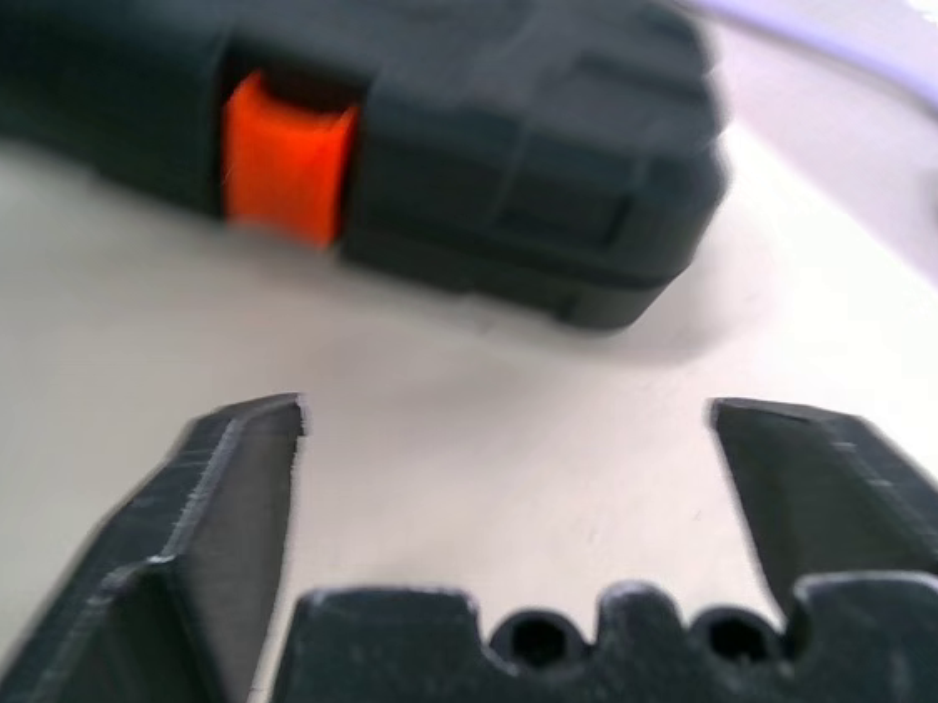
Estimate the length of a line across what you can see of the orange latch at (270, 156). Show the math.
Physical size ≈ 3.2 cm
Endpoints: (223, 150), (346, 168)
Size in the image = √((346 − 223)² + (168 − 150)²) = 124 px
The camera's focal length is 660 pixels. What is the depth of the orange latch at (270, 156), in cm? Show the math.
Distance = focal length × physical size / size in the image = 660 × 3.2 / 124 = 17.0 cm
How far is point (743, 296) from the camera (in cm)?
22.6
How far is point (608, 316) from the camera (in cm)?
19.7
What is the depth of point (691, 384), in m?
0.194
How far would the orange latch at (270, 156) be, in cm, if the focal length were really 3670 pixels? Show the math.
Distance = focal length × physical size / size in the image = 3670 × 3.2 / 124 = 94.7 cm
